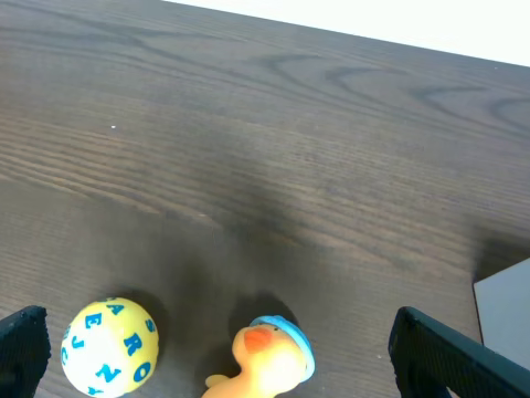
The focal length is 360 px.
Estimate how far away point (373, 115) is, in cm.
43.4
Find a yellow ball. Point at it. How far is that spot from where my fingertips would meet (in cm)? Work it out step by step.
Where the fingertips would meet: pixel (210, 327), depth ≈ 9.5 cm
Yellow ball: pixel (109, 341), depth ≈ 22.8 cm
Ahead = object depth - fingertip depth = 22.8 - 9.5 = 13.3 cm
Right of the fingertips ≈ -6.6 cm
Down from the fingertips ≈ 5.6 cm
Straight-line distance = sqrt(ahead^2 + right^2 + down^2) = sqrt(13.3^2 + (-6.6)^2 + 5.6^2) = 15.9 cm
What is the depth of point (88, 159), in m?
0.379
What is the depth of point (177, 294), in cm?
31.0
